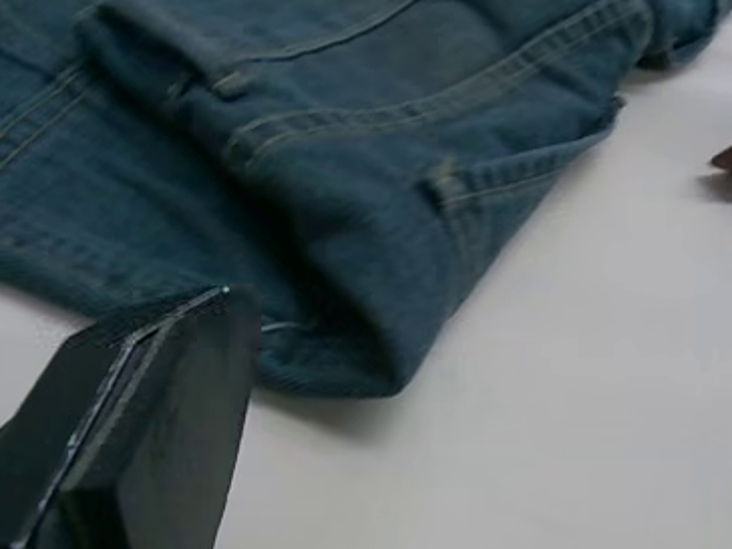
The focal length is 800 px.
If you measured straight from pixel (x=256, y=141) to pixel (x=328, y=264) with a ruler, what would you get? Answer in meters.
Just about 0.040 m.

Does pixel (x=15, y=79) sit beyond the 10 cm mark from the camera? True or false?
True

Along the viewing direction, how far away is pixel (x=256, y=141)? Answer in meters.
Somewhere near 0.202 m.

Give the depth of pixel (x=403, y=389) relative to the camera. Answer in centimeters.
Around 17.5 cm.

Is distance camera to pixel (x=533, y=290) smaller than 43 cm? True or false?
True

